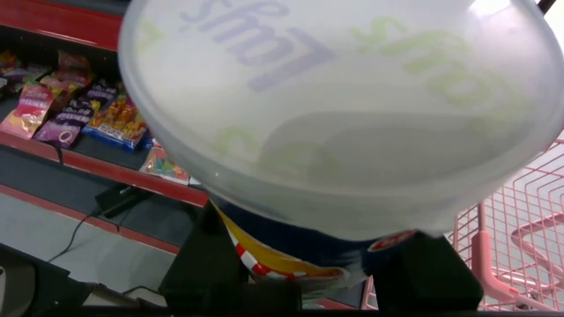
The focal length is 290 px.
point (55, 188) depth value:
1087 mm.
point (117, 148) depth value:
729 mm.
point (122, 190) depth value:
1065 mm.
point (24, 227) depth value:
1084 mm.
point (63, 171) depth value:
1123 mm.
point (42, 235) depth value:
1072 mm.
